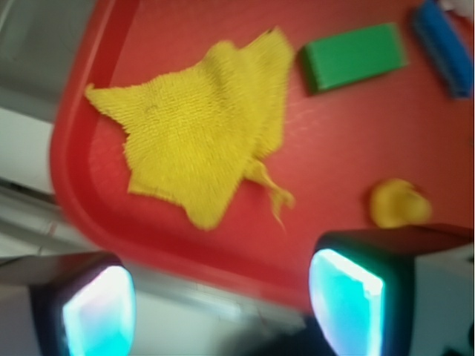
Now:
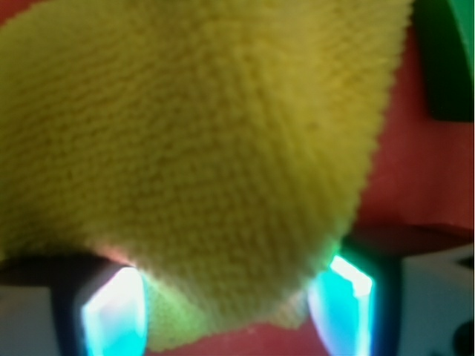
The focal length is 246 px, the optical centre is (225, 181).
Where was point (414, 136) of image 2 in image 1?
[304, 102]
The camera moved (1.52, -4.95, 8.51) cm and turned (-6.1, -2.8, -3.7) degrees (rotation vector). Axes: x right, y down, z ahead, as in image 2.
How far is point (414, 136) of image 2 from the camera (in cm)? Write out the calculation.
In image 1: (304, 102)
Lens distortion: too large to triangulate
Depth ≈ 5.3 cm
